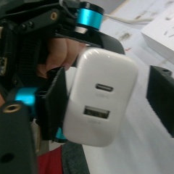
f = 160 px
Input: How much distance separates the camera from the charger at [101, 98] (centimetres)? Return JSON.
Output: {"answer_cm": 7.2}
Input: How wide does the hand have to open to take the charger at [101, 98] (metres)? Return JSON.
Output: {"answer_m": 0.027}
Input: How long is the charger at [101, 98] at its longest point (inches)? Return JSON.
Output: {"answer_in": 1.8}
